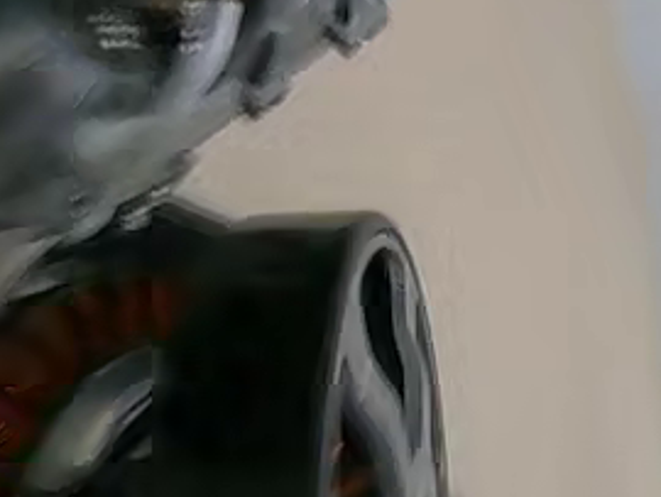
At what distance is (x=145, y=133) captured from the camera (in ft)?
0.39

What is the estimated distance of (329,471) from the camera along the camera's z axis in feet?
0.29

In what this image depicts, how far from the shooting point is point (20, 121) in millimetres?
119

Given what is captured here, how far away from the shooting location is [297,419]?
3.41 inches

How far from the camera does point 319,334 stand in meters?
0.09

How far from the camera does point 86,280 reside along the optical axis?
0.13m

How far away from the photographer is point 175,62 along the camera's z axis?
0.12 meters
